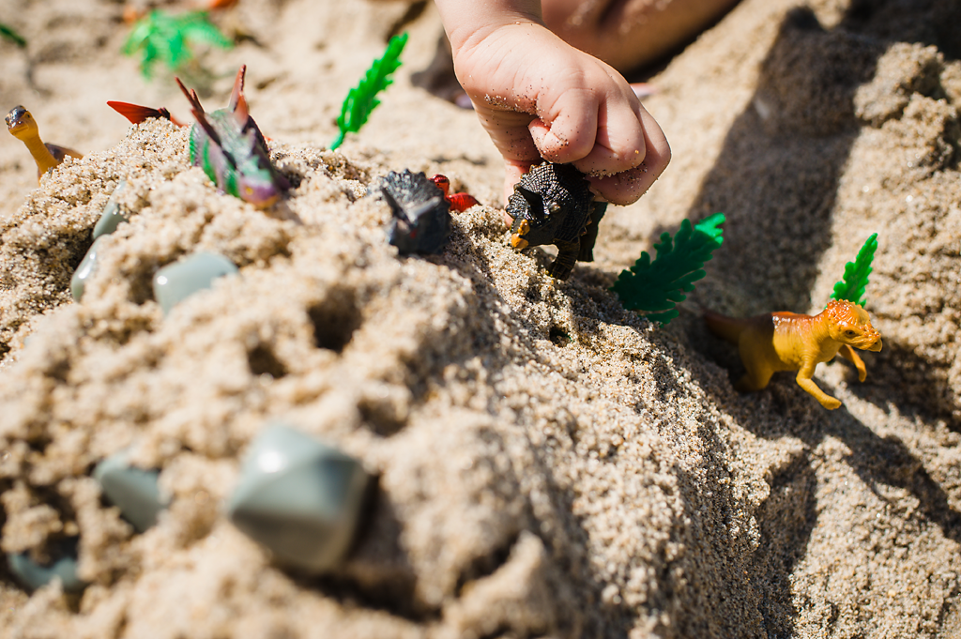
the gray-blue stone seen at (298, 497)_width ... 3 centimetres
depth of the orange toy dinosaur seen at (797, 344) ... 23 centimetres
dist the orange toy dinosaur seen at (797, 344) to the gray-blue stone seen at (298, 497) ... 18 centimetres
